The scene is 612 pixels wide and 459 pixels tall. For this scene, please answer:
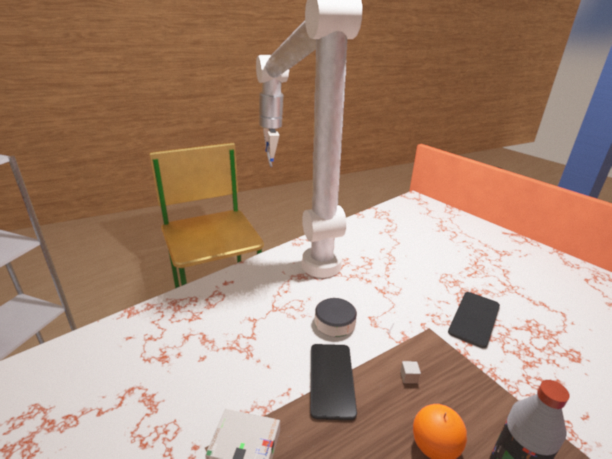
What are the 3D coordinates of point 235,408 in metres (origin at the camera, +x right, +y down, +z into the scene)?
(-0.113, 0.287, 0.631)

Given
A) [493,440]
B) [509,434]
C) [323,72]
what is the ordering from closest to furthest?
[509,434] → [493,440] → [323,72]

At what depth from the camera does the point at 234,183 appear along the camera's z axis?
2145 millimetres

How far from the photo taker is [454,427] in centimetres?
54.3

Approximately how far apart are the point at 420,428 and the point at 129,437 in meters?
0.425

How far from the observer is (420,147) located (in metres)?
1.300

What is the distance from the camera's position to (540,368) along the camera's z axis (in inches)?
28.30

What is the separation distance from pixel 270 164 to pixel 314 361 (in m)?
0.758

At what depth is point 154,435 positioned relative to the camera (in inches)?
23.19

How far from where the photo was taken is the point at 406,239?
1.097m

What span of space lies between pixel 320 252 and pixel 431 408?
42.8cm

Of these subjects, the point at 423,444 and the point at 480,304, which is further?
the point at 480,304

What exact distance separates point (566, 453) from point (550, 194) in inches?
26.48

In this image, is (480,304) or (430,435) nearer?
(430,435)

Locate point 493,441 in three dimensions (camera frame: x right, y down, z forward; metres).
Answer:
(0.283, 0.320, 0.596)

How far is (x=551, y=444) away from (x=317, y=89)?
25.75 inches

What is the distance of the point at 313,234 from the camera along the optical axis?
0.868m

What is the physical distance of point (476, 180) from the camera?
1.185 metres

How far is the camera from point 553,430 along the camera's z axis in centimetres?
45.3

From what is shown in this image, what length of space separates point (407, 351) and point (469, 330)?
5.66 inches

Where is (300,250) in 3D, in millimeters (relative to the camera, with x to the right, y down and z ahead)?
(-15, 55, 1032)

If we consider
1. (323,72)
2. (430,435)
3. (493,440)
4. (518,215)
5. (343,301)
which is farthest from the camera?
(518,215)

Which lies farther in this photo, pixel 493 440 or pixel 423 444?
pixel 493 440
